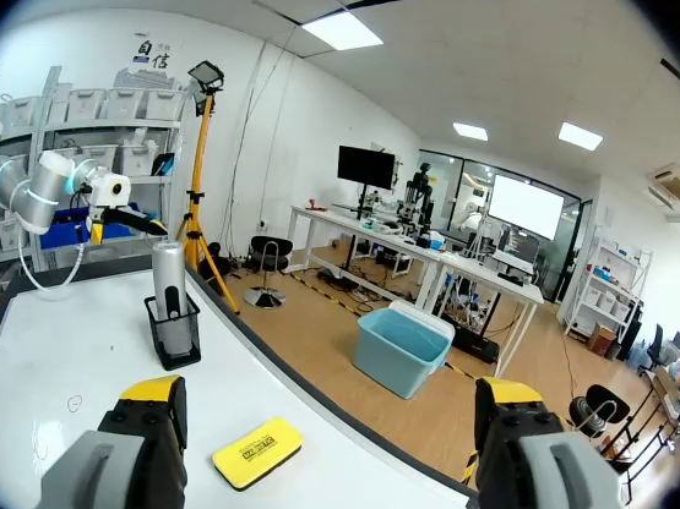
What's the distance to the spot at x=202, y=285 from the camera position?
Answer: 60.0 cm
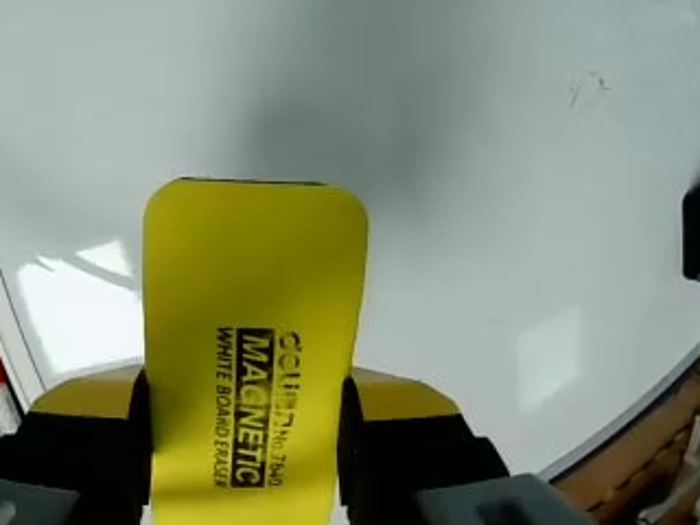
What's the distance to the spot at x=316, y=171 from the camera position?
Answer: 20.8 cm
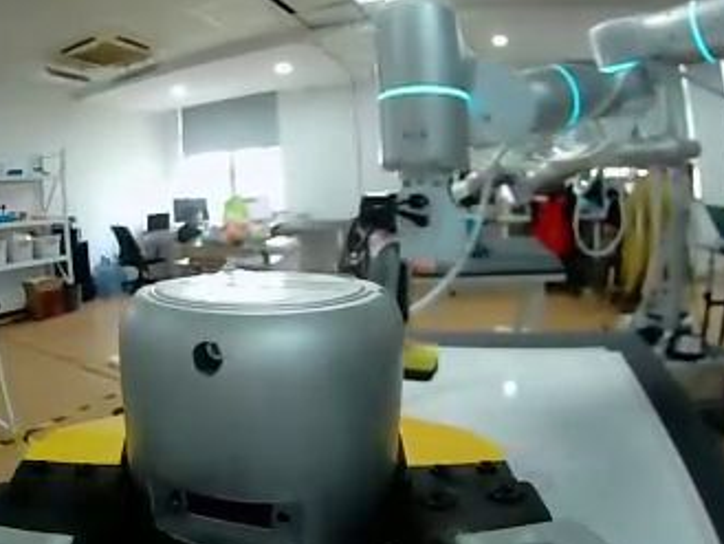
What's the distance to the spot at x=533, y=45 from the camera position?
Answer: 424.7 cm
